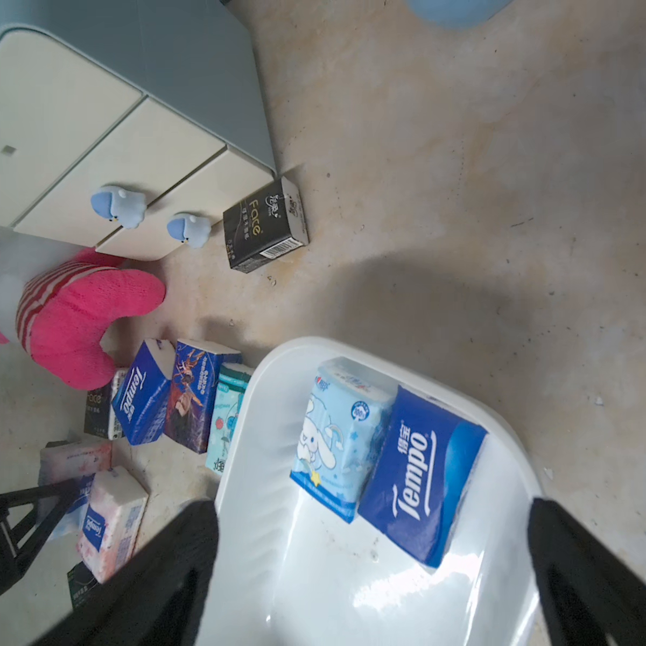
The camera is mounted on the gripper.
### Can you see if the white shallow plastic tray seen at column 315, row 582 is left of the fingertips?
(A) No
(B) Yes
(B)

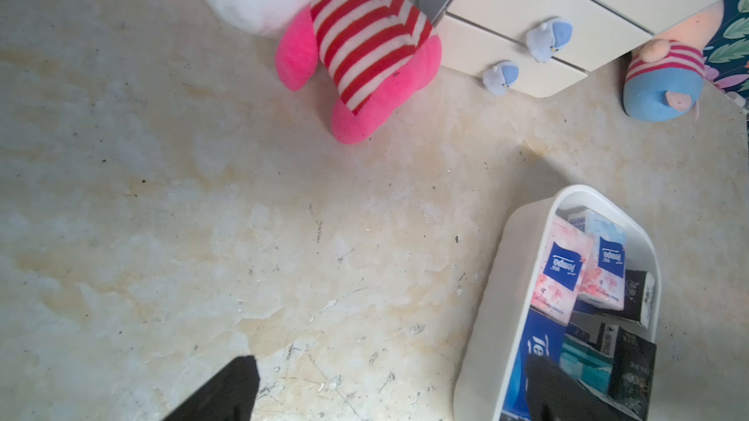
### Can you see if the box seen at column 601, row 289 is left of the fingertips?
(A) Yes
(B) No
(B)

